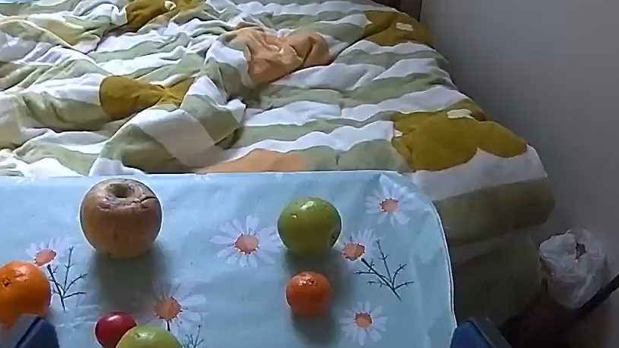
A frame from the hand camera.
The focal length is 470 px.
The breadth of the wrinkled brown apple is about 2.8 inches.
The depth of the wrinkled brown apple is 14.8 inches.
